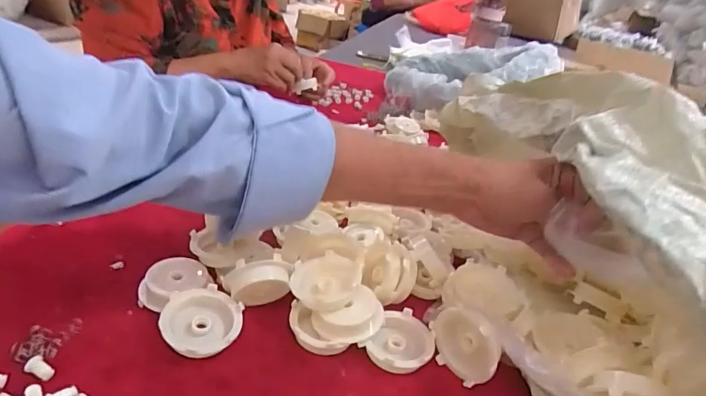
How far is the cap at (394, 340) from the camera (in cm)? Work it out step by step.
Opposite edges: (385, 311), (429, 361)
Physical size: about 5.5 cm
Size in pixels = sqrt((429 - 385)^2 + (361 - 311)^2) = 67 px
Focal length: about 450 px
Depth = focal length * physical size / size in pixels = 450 * 5.5 / 67 = 36.9 cm
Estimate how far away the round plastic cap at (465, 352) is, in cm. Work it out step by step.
Opposite edges: (466, 308), (466, 387)
Physical size: about 6.2 cm
Size in pixels = 387 - 308 = 79 px
Depth = focal length * physical size / size in pixels = 450 * 6.2 / 79 = 35.3 cm
